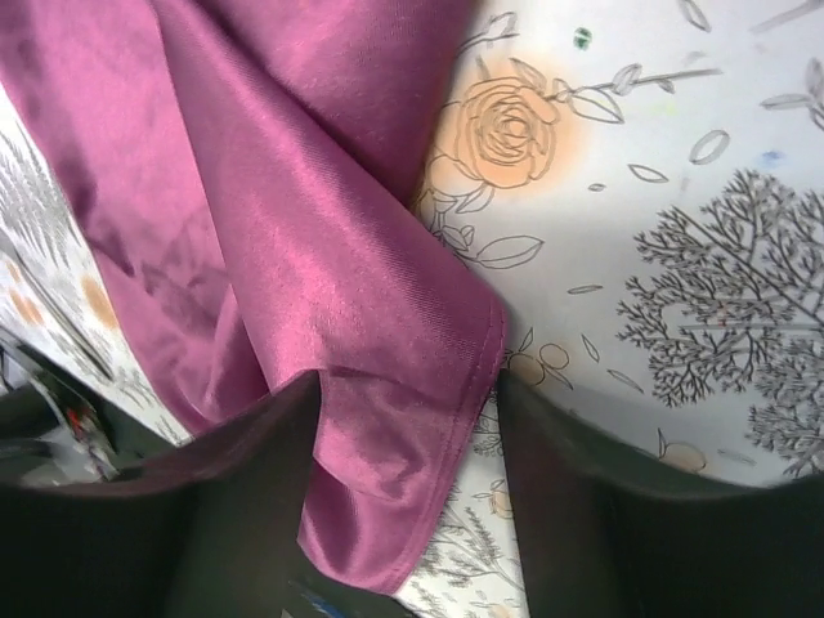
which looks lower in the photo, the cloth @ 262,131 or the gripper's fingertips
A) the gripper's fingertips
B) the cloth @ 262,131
A
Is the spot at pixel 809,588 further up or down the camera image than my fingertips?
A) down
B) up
A
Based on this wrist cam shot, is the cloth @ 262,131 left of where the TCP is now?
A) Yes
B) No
A
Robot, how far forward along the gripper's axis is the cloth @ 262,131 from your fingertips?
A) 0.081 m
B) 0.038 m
B
